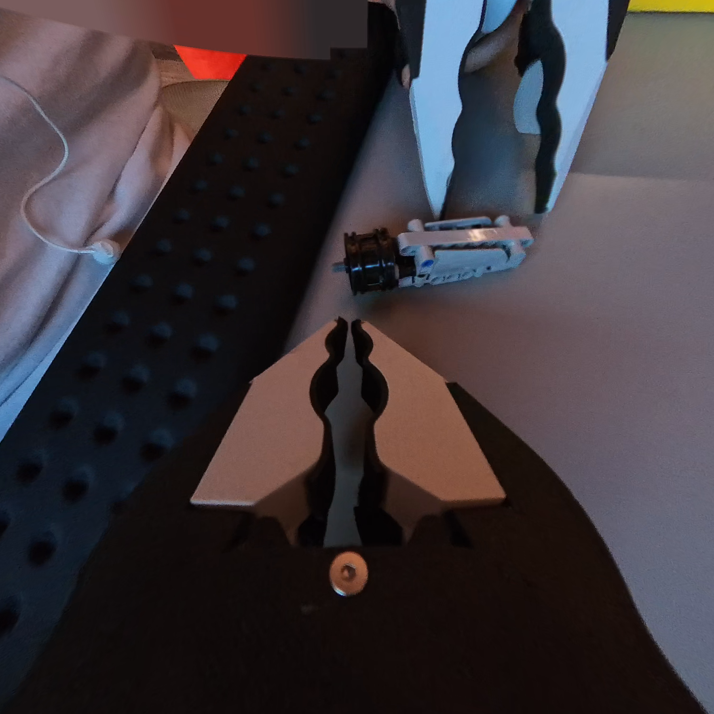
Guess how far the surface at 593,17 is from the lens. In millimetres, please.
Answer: 138 mm from the camera.
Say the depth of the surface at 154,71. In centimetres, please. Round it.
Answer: It's 21 cm away.
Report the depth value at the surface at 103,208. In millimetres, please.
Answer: 169 mm, roughly.
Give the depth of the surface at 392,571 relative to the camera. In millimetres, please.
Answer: 51 mm, roughly.
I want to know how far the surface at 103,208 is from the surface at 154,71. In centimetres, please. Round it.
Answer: The distance is about 12 cm.
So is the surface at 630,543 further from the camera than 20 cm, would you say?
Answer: No
